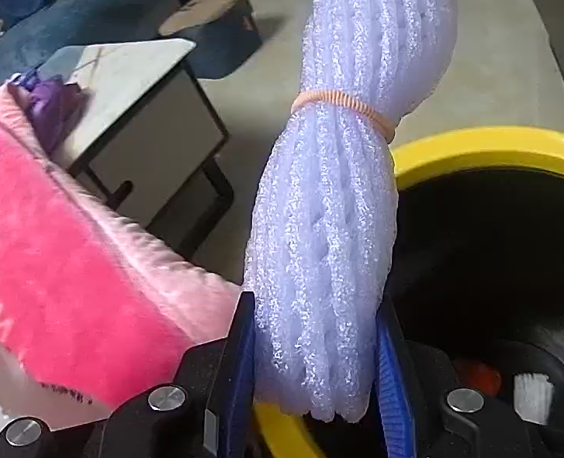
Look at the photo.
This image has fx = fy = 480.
Query: Tell me which of the surface at (194, 298) and the surface at (547, 295) is more distant from the lens.
(A) the surface at (194, 298)
(B) the surface at (547, 295)
Result: B
Query: From where this photo was taken, how far away is the surface at (57, 125)?
(A) 5.437 m
(B) 2.875 m
(C) 0.804 m
(D) 1.520 m
Result: C
Query: How far away does the surface at (18, 47) sit from the point where this was shot?
(A) 0.785 m
(B) 1.615 m
(C) 0.185 m
(D) 0.381 m
Result: B
Query: Between the surface at (213, 301) and the surface at (361, 130), which is further from where the shot was taken?
(A) the surface at (361, 130)
(B) the surface at (213, 301)
Result: B
Query: I want to know how far the surface at (18, 47) is from the surface at (213, 301).
(A) 1.876 m
(B) 1.130 m
Result: A
Query: From the surface at (361, 130), how far is the surface at (192, 167)?
(A) 0.945 m
(B) 1.861 m
(C) 0.244 m
(D) 0.480 m
Result: A
Query: What's the camera's distance to the surface at (192, 167)?
(A) 4.345 m
(B) 1.030 m
(C) 0.502 m
(D) 2.116 m
Result: B
Query: What's the distance between the surface at (194, 298) and the surface at (57, 125)?
(A) 0.334 m
(B) 1.474 m
(C) 0.702 m
(D) 3.096 m
Result: C
